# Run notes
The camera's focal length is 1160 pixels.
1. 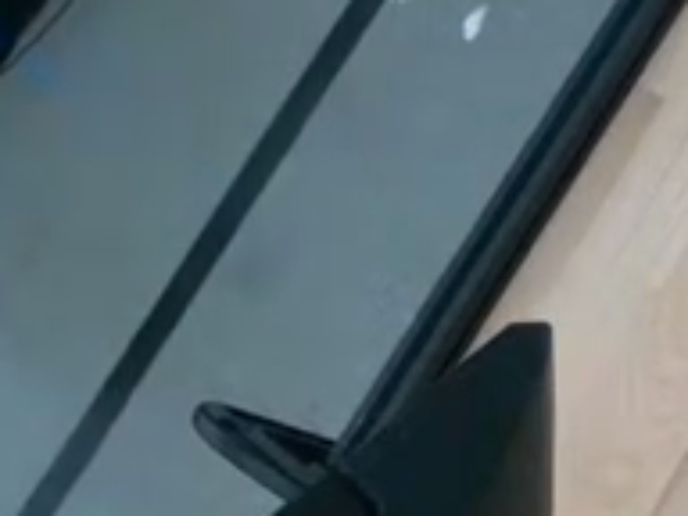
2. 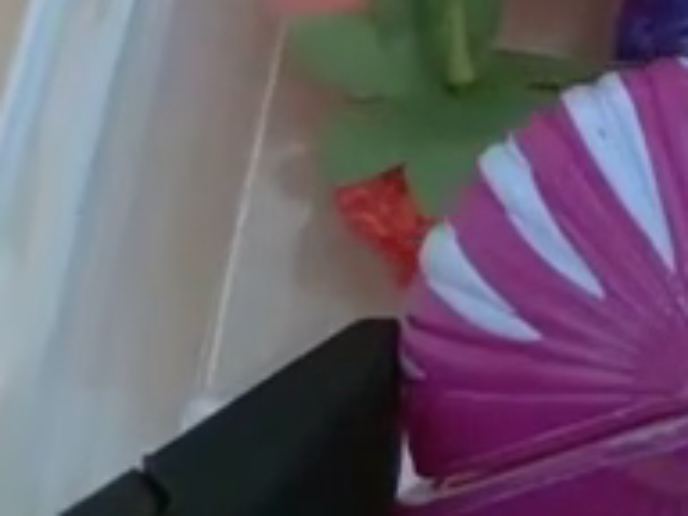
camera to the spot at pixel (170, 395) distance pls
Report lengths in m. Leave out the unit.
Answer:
0.15
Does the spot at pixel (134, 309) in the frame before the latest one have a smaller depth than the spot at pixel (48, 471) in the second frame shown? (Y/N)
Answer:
N.
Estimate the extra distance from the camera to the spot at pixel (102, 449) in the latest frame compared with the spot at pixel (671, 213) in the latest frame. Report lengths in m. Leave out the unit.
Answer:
0.06
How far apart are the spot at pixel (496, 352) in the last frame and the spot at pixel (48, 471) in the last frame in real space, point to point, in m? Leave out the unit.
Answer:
0.07
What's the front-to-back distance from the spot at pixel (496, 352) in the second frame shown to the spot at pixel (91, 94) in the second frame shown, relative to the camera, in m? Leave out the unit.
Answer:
0.07
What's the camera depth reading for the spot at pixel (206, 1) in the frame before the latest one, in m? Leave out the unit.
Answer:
2.15
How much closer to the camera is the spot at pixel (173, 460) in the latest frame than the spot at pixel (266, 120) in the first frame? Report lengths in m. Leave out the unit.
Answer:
1.88
